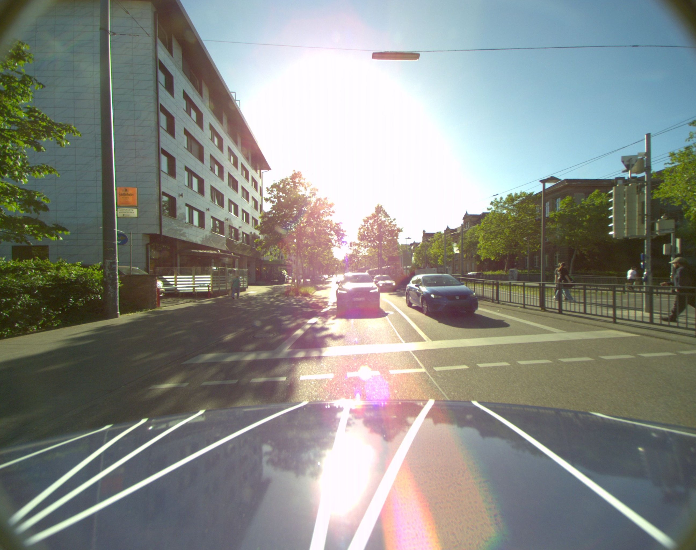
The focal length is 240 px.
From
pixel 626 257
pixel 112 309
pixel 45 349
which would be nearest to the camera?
pixel 45 349

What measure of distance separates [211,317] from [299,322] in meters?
3.88

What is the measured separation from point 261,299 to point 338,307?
6.62 m

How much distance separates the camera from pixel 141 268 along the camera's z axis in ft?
52.9

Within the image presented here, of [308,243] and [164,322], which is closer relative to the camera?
[164,322]

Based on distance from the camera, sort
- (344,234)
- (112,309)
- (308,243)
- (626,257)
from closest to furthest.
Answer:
(112,309) → (344,234) → (308,243) → (626,257)

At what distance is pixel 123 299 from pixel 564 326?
16391 mm

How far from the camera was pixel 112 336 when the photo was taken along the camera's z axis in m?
6.73

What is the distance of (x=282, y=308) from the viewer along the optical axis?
12.4 meters

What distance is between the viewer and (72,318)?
26.7ft

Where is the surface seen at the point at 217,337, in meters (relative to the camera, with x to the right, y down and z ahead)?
(-3.65, 1.65, 6.76)

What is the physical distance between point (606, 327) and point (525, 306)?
412 cm

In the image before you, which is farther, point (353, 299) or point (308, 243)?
point (308, 243)

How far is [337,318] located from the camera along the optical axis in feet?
30.1

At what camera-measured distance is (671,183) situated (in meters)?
18.8

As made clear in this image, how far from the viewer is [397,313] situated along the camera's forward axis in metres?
10.4

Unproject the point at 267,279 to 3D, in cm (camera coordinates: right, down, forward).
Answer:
(-1378, 34, 4121)

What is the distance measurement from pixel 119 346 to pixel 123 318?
4.71 m

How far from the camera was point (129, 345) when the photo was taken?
594 centimetres

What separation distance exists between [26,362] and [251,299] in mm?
11804

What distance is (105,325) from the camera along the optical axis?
26.7 ft

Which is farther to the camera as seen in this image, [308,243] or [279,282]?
[279,282]

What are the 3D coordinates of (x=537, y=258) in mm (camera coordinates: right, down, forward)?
(37302, -3834, 48508)
